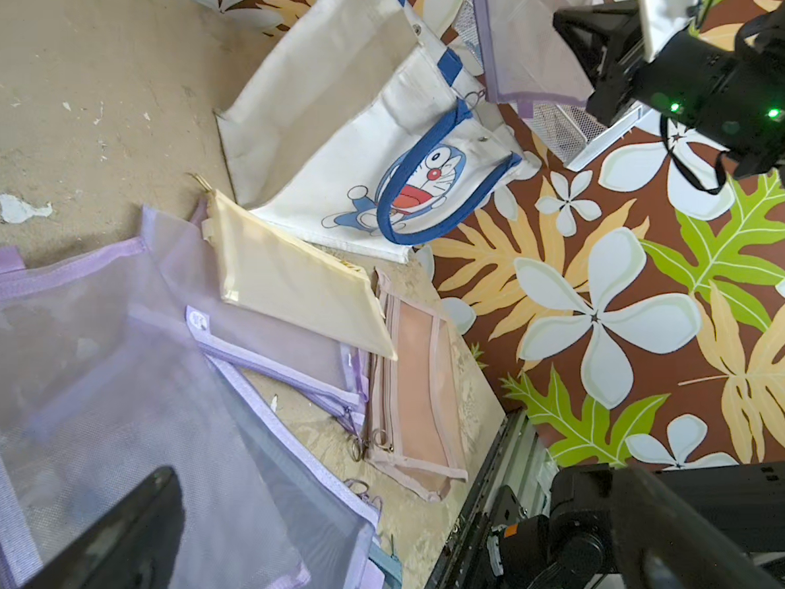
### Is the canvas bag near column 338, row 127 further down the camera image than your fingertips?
no

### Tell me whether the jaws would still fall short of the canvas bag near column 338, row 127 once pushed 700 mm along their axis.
no

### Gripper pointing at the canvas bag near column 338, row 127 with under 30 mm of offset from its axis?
no

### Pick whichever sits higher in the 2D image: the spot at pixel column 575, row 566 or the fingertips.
the fingertips

